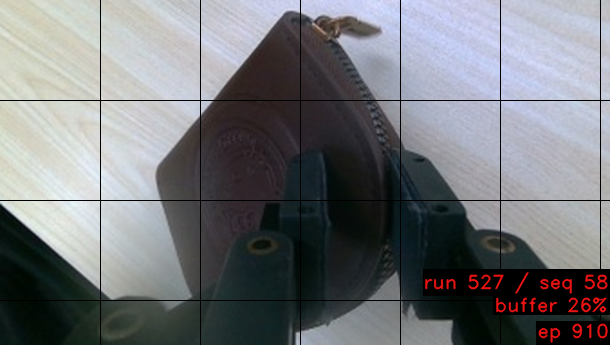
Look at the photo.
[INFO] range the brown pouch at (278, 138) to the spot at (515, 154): 9.7 cm
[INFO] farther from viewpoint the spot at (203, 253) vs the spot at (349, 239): The spot at (203, 253)
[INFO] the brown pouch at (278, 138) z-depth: 12.2 cm
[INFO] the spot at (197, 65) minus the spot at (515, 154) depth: 3.2 cm
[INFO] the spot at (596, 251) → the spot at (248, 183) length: 13.7 cm
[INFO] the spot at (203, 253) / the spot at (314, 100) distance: 9.1 cm
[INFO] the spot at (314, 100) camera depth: 10.9 cm
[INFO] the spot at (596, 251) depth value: 14.9 cm
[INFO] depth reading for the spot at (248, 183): 13.8 cm
